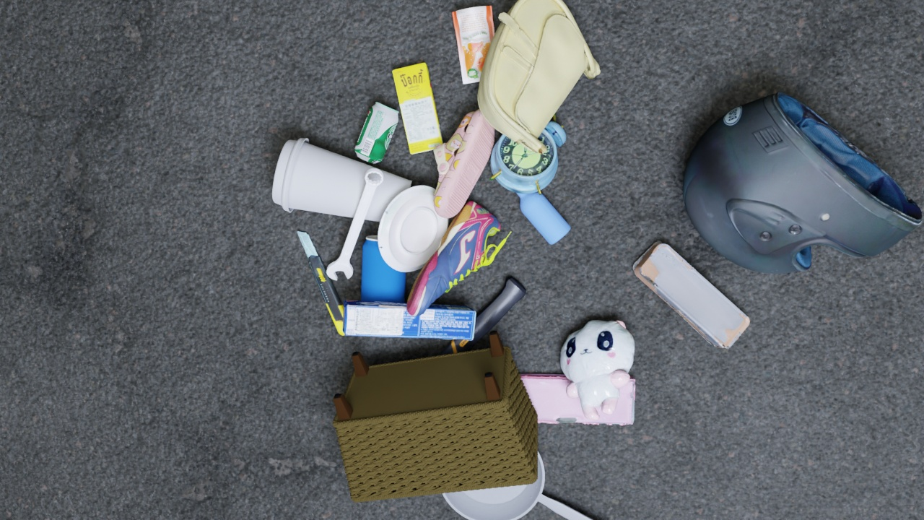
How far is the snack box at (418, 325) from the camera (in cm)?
114.7
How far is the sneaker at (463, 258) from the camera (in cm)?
112.7
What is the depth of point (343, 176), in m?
1.094
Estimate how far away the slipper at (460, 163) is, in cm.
114.6
